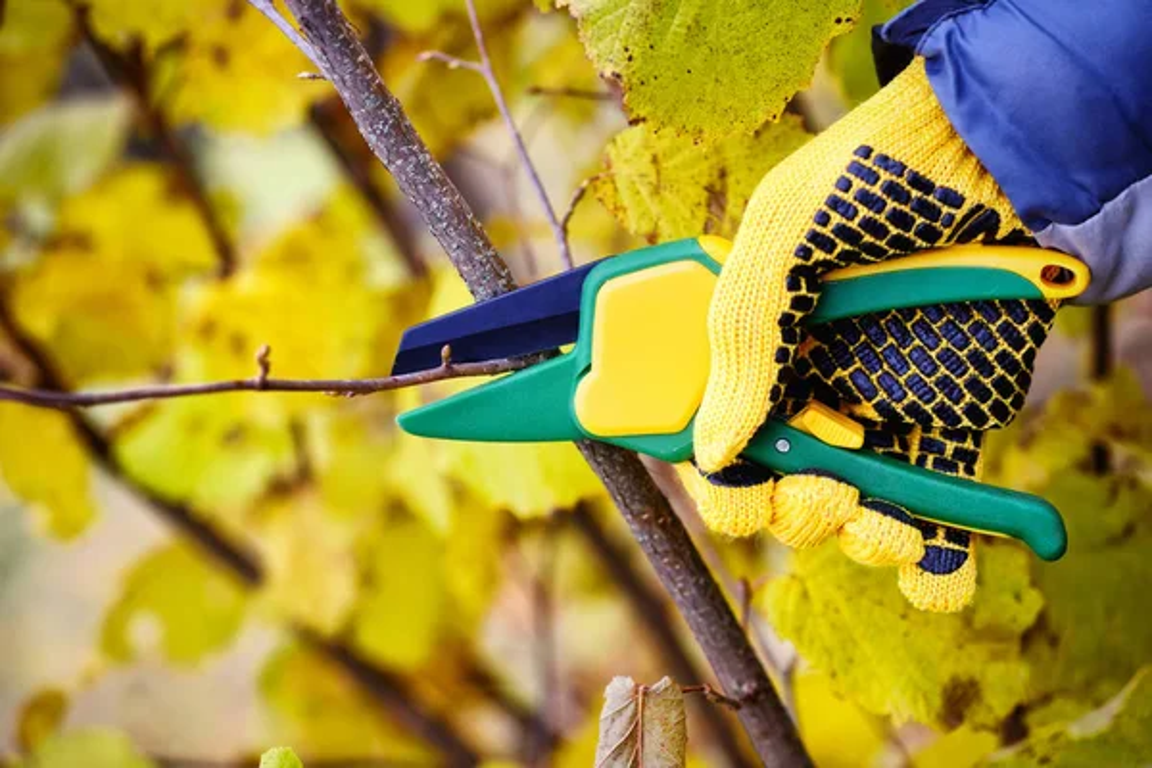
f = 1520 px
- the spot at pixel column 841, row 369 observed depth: 46.1 cm
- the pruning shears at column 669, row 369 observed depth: 45.1 cm
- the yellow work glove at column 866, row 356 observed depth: 45.8 cm
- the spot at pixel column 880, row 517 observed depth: 45.0 cm
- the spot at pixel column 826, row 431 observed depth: 45.6 cm
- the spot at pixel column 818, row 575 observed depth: 55.0 cm
